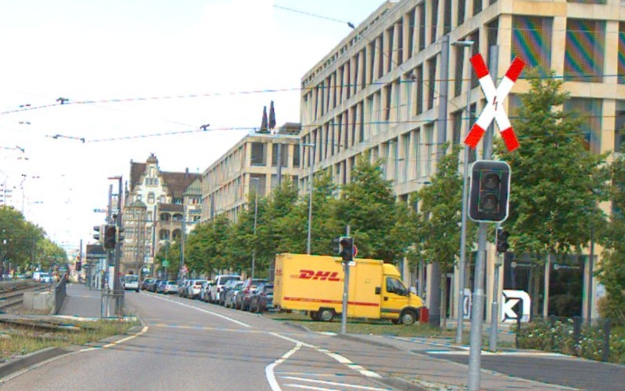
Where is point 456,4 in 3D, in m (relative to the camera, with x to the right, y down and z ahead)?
(7.94, -10.11, 73.73)

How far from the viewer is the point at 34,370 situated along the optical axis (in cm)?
1835

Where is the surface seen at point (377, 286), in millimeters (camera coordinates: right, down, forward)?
(2836, 3839, 57361)

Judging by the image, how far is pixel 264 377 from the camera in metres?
19.1

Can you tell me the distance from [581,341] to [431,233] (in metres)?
19.2

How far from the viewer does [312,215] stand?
243 ft

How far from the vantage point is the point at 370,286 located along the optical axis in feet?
188

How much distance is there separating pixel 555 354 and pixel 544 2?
38592mm

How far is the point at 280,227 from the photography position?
7539 cm

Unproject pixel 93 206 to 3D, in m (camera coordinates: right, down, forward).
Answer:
(-7.86, 0.35, 45.43)

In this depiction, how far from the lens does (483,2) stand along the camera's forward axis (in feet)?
224

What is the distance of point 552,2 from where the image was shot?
6580cm

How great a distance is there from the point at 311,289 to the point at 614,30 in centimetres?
2130

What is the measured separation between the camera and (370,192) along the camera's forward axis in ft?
205

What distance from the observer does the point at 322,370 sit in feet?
70.5
